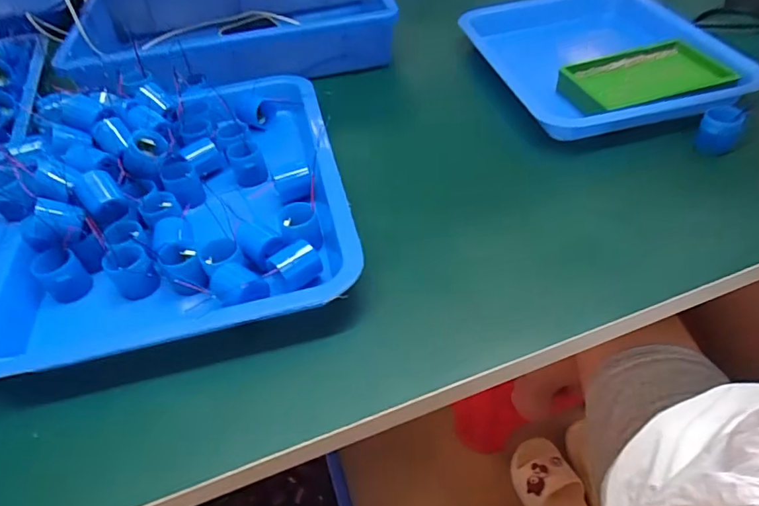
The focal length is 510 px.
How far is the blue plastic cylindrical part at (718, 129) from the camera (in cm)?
44.1
